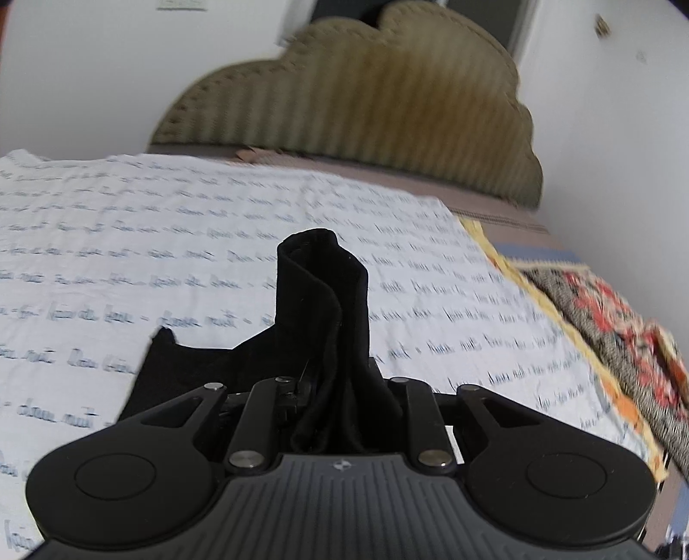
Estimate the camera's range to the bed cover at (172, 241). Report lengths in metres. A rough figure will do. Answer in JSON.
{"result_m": 0.44}

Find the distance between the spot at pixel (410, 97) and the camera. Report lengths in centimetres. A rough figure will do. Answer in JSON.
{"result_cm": 109}

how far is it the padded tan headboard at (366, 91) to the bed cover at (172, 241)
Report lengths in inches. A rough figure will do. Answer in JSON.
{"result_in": 37}

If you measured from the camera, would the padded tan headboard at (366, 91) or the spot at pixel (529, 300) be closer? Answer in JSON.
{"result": "spot at pixel (529, 300)"}

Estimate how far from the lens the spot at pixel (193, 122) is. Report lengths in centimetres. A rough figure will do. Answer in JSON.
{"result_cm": 88}

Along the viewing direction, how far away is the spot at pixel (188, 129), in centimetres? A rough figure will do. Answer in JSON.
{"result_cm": 89}

